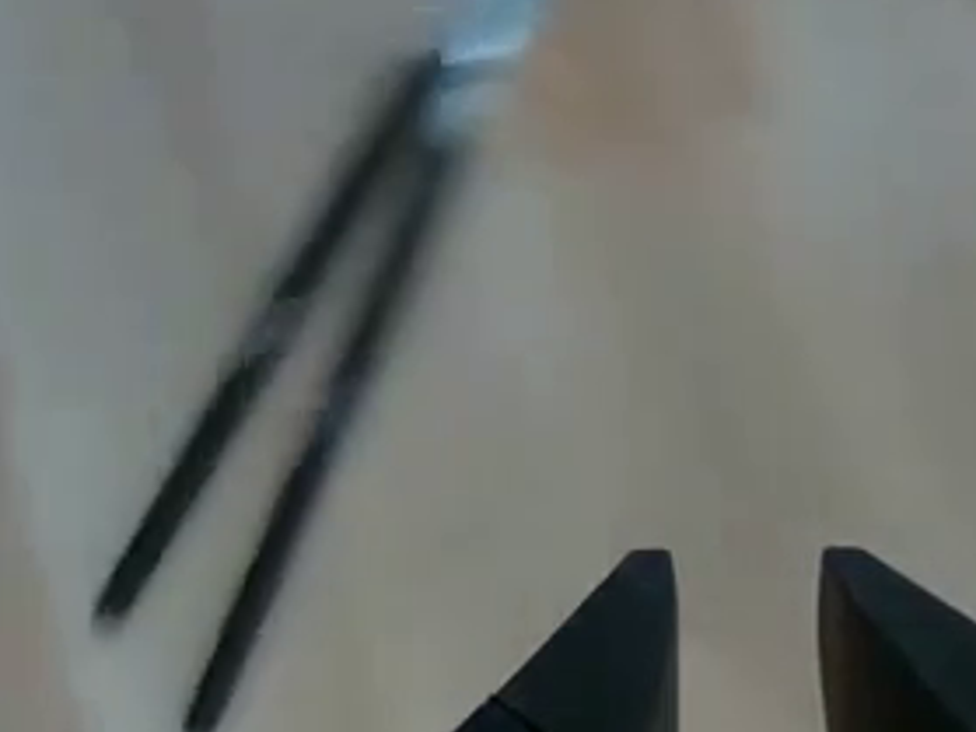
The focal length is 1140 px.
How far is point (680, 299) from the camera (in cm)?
18.2
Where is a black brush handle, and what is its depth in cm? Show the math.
Position in the image: (271, 330)
Edges: (102, 623), (430, 56)
Size in the image = sqrt((430 - 102)**2 + (623 - 56)**2) = 655 px
Actual size ~ 10.5 cm
Distance = focal length * actual size / size in the image = 1140 * 10.5 / 655 = 18.3 cm
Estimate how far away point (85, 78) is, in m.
0.183
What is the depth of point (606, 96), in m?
0.184
